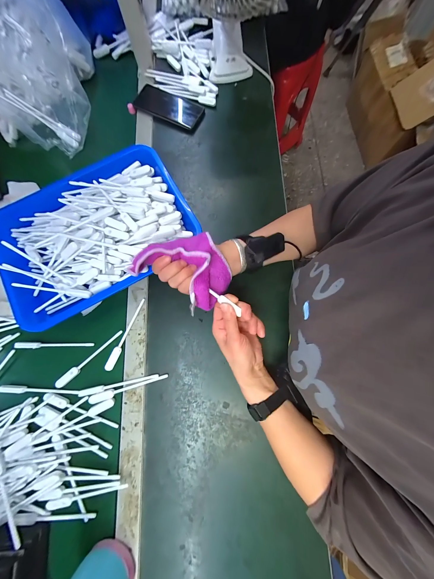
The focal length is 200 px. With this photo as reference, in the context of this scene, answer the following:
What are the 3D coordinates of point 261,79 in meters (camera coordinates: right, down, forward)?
(0.111, -0.527, 0.495)

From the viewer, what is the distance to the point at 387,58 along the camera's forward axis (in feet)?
3.402

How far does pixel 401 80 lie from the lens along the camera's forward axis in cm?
101.9

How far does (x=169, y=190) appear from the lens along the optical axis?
0.403m

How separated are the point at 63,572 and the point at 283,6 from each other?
1.259 metres

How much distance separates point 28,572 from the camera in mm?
301

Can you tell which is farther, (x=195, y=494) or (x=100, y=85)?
(x=100, y=85)

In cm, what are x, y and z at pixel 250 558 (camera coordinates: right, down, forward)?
(5.3, 42.7, 31.2)

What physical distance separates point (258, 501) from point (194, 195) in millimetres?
587

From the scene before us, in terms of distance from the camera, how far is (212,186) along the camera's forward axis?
1.458 feet

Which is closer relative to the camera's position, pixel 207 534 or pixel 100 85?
pixel 207 534

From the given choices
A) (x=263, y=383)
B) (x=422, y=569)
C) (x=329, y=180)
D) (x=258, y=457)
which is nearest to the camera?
(x=422, y=569)

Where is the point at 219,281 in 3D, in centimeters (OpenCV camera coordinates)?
(0.4, -1.2, 32.4)

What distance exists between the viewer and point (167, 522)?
32.1 centimetres

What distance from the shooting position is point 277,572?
310 millimetres

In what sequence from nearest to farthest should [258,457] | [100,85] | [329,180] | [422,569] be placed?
[422,569], [258,457], [100,85], [329,180]

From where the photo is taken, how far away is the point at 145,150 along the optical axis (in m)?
0.405

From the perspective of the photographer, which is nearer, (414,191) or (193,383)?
(414,191)

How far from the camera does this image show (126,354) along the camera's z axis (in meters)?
0.375

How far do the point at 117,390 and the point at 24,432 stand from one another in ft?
0.535

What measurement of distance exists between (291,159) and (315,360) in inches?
54.97

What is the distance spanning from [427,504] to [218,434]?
0.875 ft

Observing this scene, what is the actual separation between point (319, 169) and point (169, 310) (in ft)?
4.516
